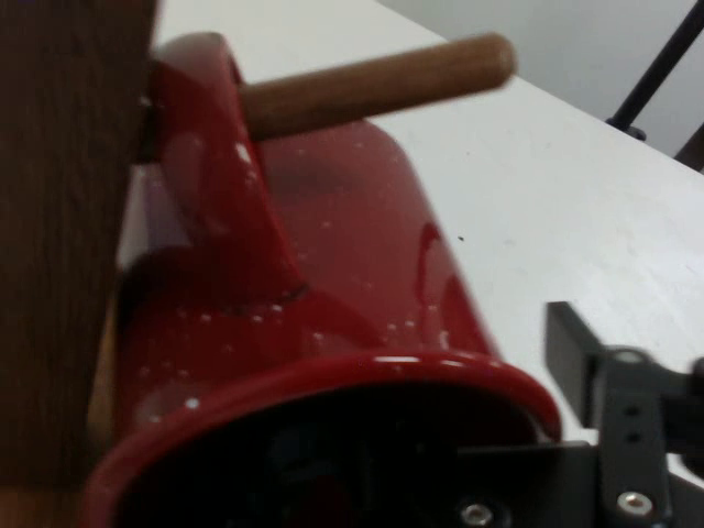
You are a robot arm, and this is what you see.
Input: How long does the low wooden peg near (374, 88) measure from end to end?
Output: About 0.046 metres
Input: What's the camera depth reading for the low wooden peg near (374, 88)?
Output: About 0.110 metres
